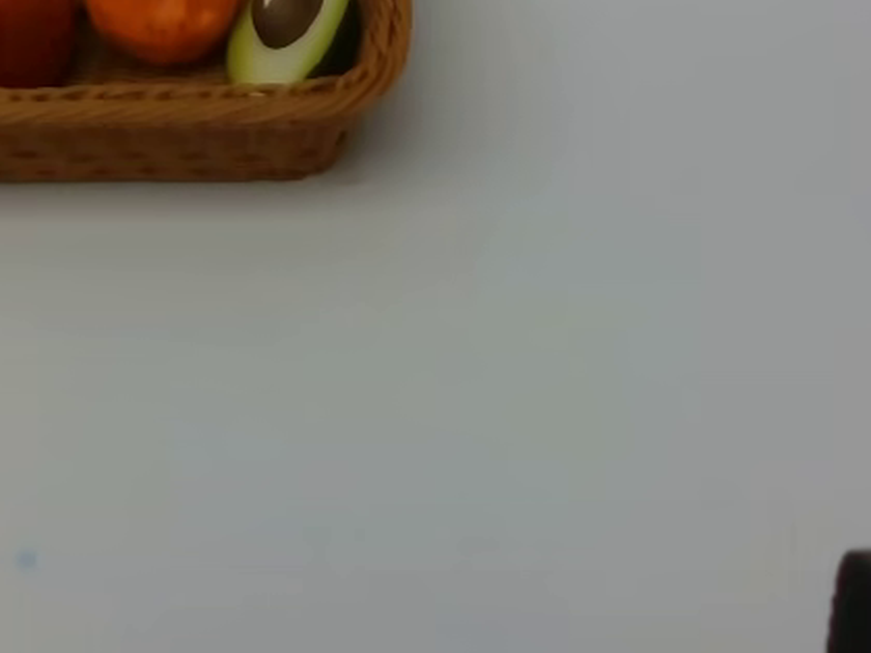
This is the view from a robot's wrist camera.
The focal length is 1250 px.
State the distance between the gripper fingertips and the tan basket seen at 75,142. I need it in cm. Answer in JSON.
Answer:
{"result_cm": 42.4}
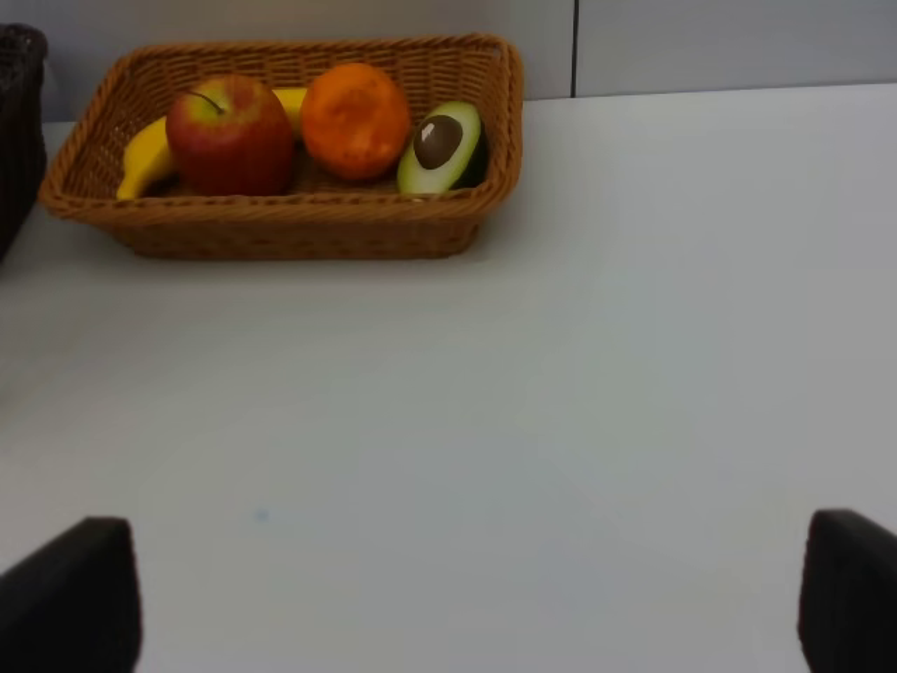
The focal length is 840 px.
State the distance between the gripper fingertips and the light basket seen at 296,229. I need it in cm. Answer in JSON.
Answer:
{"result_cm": 42.0}
